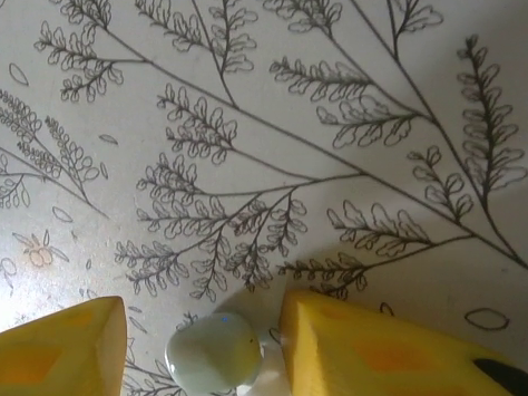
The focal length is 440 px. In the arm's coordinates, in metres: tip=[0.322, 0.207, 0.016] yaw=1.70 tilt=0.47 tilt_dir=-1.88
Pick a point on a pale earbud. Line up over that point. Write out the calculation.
Pale earbud: at (214, 351)
Spot straight below the gripper: (207, 316)
Gap right in the image: about 0.003 m
Gap up in the image: about -0.005 m
Image right, in the arm's axes = (cos(yaw), sin(yaw)) = (cos(1.70), sin(1.70)) = (-0.129, 0.992)
Image up, in the arm's axes = (-sin(yaw), cos(yaw)) = (-0.992, -0.129)
Move = gap right * image right + gap up * image up = 0.003 * (-0.129, 0.992) + (-0.005) * (-0.992, -0.129) = (0.005, 0.004) m
Target = tip + move = (0.322, 0.207) + (0.005, 0.004) = (0.327, 0.211) m
Distance to move = sqrt(0.005^2 + 0.004^2) = 0.006 m
Already lined up (within 0.02 m)? 0.006 < 0.02, so yes
